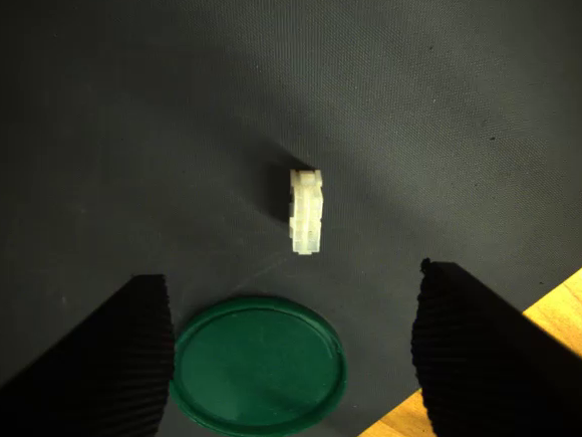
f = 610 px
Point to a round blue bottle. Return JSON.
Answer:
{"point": null}
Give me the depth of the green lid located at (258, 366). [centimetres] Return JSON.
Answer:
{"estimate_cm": 23.9}
